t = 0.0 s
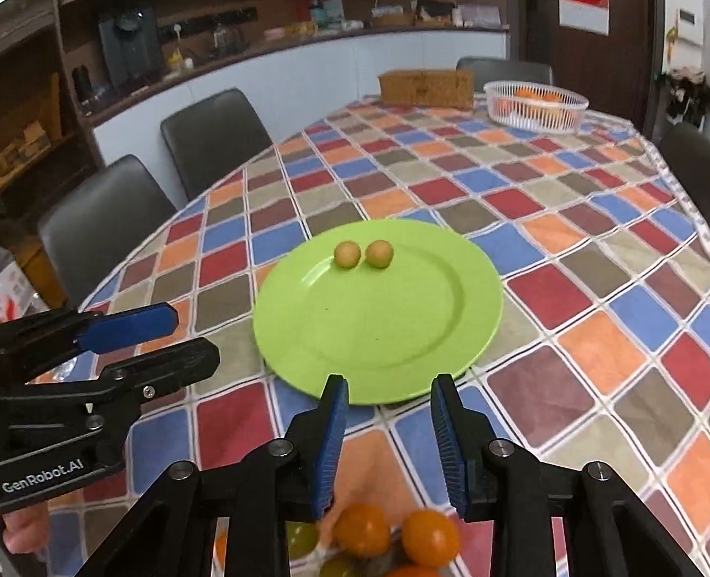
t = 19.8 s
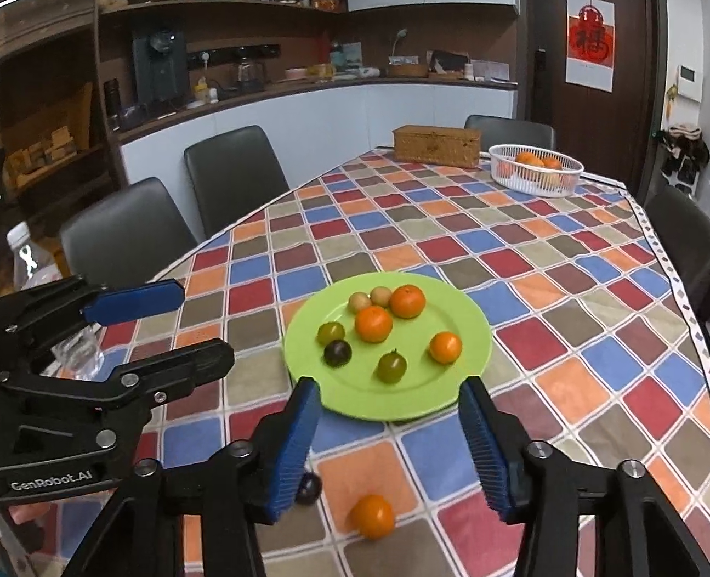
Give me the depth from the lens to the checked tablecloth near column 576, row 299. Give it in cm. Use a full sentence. Judging by eye, the checked tablecloth near column 576, row 299 is 39.9 cm from the camera.
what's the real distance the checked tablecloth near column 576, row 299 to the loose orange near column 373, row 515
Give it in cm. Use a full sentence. The distance from the checked tablecloth near column 576, row 299 to the loose orange near column 373, row 515 is 38.7 cm.
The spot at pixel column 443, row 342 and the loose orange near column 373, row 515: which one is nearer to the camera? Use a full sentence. When the spot at pixel column 443, row 342 and the loose orange near column 373, row 515 are compared by distance to the camera, the closer is the loose orange near column 373, row 515.
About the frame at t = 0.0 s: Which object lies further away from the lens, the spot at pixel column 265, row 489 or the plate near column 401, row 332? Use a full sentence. As for the spot at pixel column 265, row 489 and the plate near column 401, row 332, the farther away is the plate near column 401, row 332.
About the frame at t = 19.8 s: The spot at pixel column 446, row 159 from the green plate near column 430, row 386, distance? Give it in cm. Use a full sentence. Going straight from the spot at pixel column 446, row 159 to the green plate near column 430, row 386 covers 79.7 cm.
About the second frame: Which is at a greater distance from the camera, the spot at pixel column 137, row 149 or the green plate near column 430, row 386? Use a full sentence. Comparing the spot at pixel column 137, row 149 with the green plate near column 430, row 386, the object at greater depth is the spot at pixel column 137, row 149.
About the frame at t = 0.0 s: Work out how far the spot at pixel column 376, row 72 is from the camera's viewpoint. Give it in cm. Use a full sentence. Measured from the camera, the spot at pixel column 376, row 72 is 174.8 cm away.
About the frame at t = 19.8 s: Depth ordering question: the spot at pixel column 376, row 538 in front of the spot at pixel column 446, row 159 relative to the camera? yes
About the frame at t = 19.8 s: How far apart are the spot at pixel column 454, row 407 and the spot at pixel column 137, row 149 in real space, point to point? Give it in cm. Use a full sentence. The actual distance between the spot at pixel column 454, row 407 and the spot at pixel column 137, row 149 is close to 111.3 cm.
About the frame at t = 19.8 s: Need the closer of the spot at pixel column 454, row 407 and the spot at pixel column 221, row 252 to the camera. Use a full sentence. Of the spot at pixel column 221, row 252 and the spot at pixel column 454, row 407, the one nearer the lens is the spot at pixel column 454, row 407.
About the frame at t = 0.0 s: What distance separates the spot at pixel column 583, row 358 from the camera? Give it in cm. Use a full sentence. The range from the camera to the spot at pixel column 583, row 358 is 22.8 cm.
